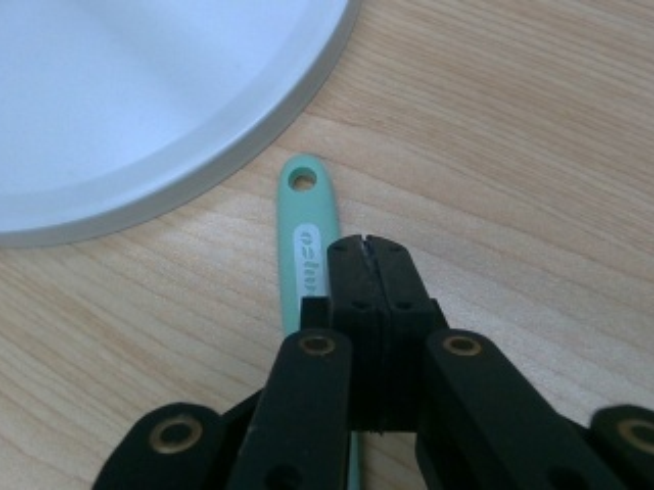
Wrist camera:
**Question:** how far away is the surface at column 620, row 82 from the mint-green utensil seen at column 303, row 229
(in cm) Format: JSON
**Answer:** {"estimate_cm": 10.3}

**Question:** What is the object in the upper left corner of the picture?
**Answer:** It is a round white dish, like a plate, with a raised rim.

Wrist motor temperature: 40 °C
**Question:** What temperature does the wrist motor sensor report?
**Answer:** 40 °C

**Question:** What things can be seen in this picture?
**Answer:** Gripper, green-handled utensil, white round dish, wooden surface

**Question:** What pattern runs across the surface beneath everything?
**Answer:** Wood grain

